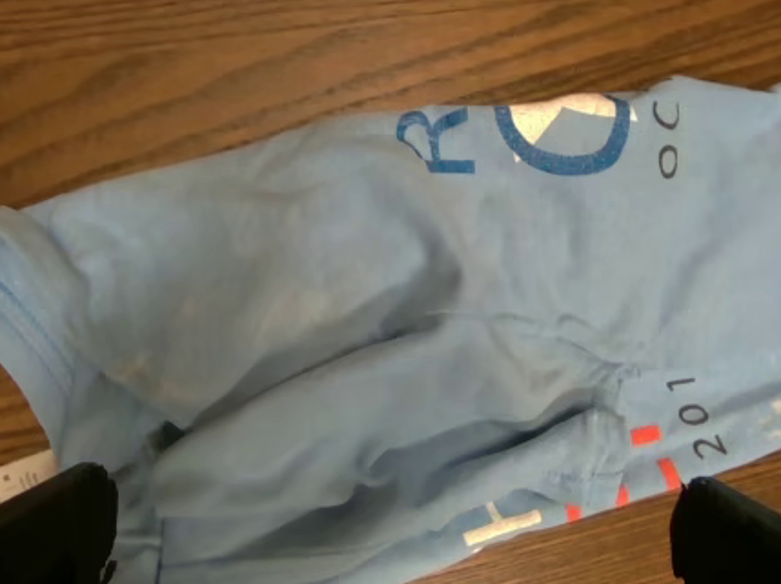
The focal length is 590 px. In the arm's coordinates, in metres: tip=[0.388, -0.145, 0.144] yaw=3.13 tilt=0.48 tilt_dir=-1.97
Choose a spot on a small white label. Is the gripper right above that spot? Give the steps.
Small white label: pixel (22, 468)
Spot straight below the gripper: (329, 372)
Gap right in the image ~ -0.114 m
Gap up in the image ~ -0.038 m
Image right, in the arm's axes = (cos(yaw), sin(yaw)) = (cos(3.13), sin(3.13)) = (-1.000, 0.012)
Image up, in the arm's axes = (-sin(yaw), cos(yaw)) = (-0.012, -1.000)
Move = gap right * image right + gap up * image up = -0.114 * (-1.000, 0.012) + (-0.038) * (-0.012, -1.000) = (0.114, 0.037) m
Goal = tip + move = (0.388, -0.145) + (0.114, 0.037) = (0.502, -0.108) m
Length of the move = sqrt(0.114**2 + 0.037**2) = 0.120 m
Lined up (within 0.02 m)? 0.120 >= 0.02, so no
